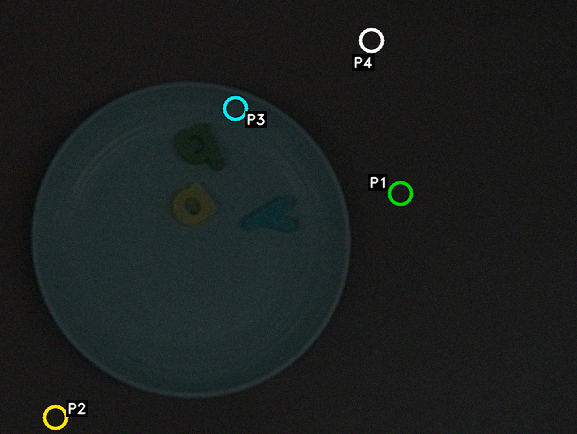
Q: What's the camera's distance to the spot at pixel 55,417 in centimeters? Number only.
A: 52
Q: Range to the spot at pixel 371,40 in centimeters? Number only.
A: 60
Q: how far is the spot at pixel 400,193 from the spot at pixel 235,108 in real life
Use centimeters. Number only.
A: 13
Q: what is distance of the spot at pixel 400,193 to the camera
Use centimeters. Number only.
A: 59
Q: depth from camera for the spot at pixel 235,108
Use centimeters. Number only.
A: 55
